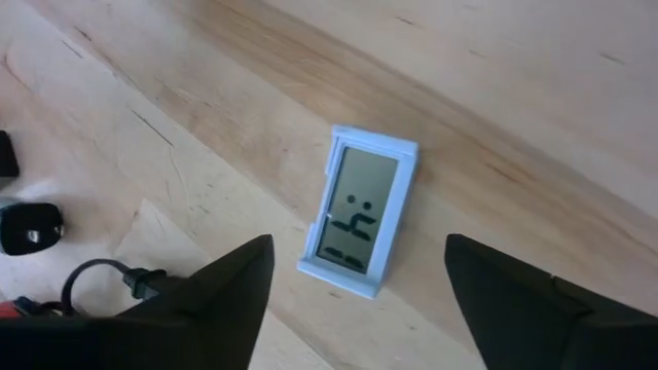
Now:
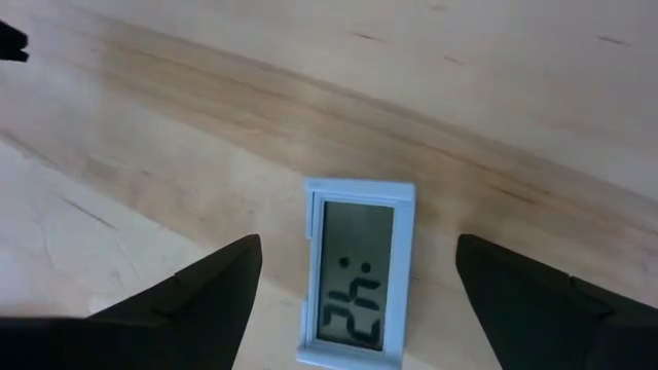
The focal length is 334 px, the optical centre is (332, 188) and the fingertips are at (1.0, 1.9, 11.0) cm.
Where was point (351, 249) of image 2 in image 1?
[358, 189]
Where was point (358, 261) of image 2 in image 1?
[362, 200]
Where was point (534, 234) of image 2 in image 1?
[508, 206]
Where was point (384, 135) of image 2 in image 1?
[403, 103]
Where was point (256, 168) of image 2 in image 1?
[296, 114]
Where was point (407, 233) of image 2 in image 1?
[405, 183]
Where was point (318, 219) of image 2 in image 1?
[337, 159]
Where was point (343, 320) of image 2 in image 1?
[340, 244]
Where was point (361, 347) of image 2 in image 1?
[349, 269]
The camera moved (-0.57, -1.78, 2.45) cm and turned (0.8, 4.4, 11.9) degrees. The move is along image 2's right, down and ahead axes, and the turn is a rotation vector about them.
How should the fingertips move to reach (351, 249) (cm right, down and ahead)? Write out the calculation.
Match in image 1: (358, 189)
Lens distortion: small
Without the rotation = (358, 189) rotated by (-0.8, -4.4, -11.9) degrees = (333, 191)
Disparity in y = 191 - 249 = -58 px
Pixels from centre = 191 - 188 = 3 px
Depth = (focal length · move down - pixels from centre · move ahead) / disparity = (334 · (-1.78) - 3 · 2.45) / (-58) = (-594.52 - 7.35) / (-58) = -601.87 / (-58) = 10.4 cm
Right of the camera = (x - centre x) · depth / focal length = (351 - 332) · 10.4 / 334 = 0.6 cm
Down from the camera = (y - centre y) · depth / focal length = (249 - 188) · 10.4 / 334 = 1.9 cm
From the fingertips = (right, down, depth) - fingertips = (0.6, 1.9, 10.4) - (1.0, 1.9, 11.0) = (-0.4, 0.0, -0.6) cm
If I closed now, would that point be between the fingertips? yes
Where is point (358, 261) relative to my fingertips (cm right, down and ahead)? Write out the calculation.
Match in image 1: (362, 200)
Lens distortion: small
Without the rotation = (362, 200) rotated by (-0.8, -4.4, -11.9) degrees = (339, 201)
Disparity in y = 201 - 261 = -60 px
Pixels from centre = 201 - 188 = 13 px
Depth = (focal length · move down - pixels from centre · move ahead) / disparity = (334 · (-1.78) - 13 · 2.45) / (-60) = (-594.52 - 31.85) / (-60) = -626.37 / (-60) = 10.4 cm
Right of the camera = (x - centre x) · depth / focal length = (358 - 332) · 10.4 / 334 = 0.8 cm
Down from the camera = (y - centre y) · depth / focal length = (261 - 188) · 10.4 / 334 = 2.3 cm
From the fingertips = (right, down, depth) - fingertips = (0.8, 2.3, 10.4) - (1.0, 1.9, 11.0) = (-0.2, 0.4, -0.6) cm
If I closed now, would that point be between the fingertips? yes
